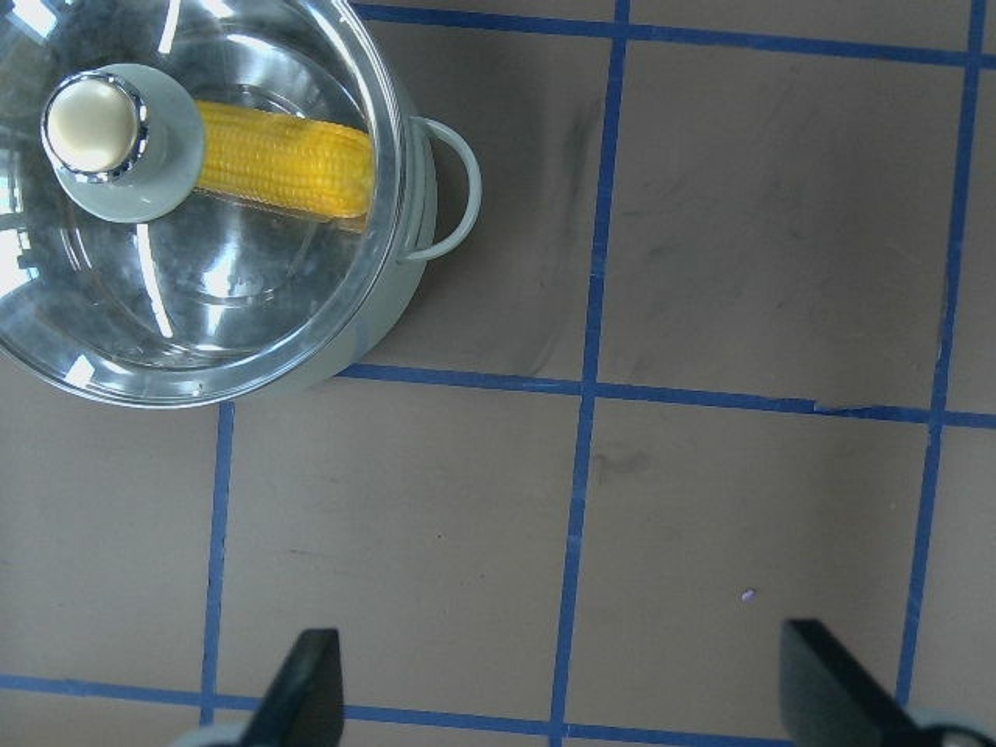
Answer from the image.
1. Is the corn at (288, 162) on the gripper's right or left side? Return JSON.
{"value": "left"}
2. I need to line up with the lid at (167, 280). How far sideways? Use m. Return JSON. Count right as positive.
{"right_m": -0.214}
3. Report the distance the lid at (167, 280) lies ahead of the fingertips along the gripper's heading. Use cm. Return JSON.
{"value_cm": 28.3}
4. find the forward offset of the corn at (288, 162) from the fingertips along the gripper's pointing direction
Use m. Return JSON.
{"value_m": 0.240}
